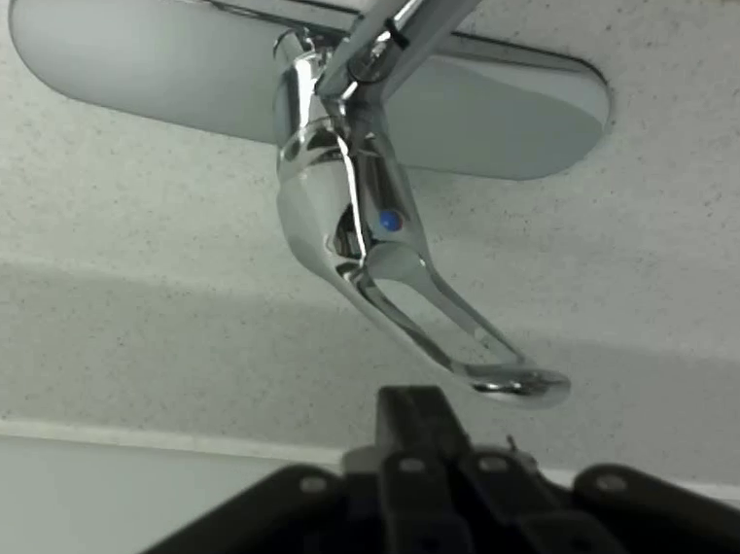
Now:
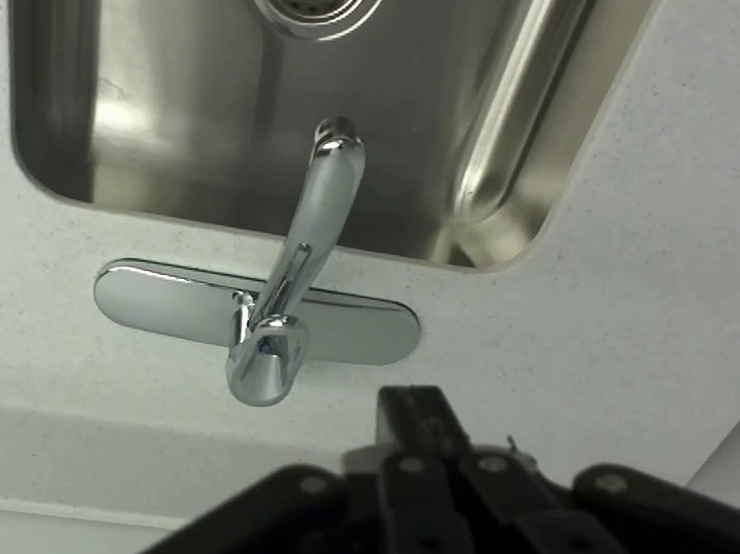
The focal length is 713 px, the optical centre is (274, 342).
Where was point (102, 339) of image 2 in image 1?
[37, 127]
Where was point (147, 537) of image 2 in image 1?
[132, 465]
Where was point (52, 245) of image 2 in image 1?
out of view
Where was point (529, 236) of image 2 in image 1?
out of view
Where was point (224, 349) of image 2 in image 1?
[262, 147]
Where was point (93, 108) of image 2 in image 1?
out of view
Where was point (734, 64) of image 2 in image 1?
out of view
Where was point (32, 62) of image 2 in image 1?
out of view
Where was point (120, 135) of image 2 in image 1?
out of view
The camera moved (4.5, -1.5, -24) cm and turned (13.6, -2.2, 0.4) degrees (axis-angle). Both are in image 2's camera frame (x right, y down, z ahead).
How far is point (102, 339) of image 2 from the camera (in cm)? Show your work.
Match in image 1: (37, 127)
Lens distortion: small
Corrected for the turn = (37, 127) rotated by (-13.6, 2.2, -0.4) degrees = (75, 305)
Shift in y = 305 − 339 = -34 px
Pixels from centre = 305 − 342 = -37 px
Depth = (focal length × move down − pixels from centre × move ahead) / shift = (713 × (-1.5) − (-37) × (-24)) / (-34) = (-1069.5 − 888) / (-34) = -1957.5 / (-34) = 57.6 cm
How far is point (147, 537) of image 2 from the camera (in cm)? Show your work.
Match in image 1: (132, 465)
Lens distortion: small
Corrected for the turn = (132, 465) rotated by (-13.6, 2.2, -0.4) degrees = (153, 650)
Shift in y = 650 − 537 = 113 px
Pixels from centre = 650 − 342 = 308 px
Depth = (focal length × move down − pixels from centre × move ahead) / shift = (713 × (-1.5) − 308 × (-24)) / 113 = (-1069.5 − (-7392)) / 113 = 6322.5 / 113 = 56.0 cm
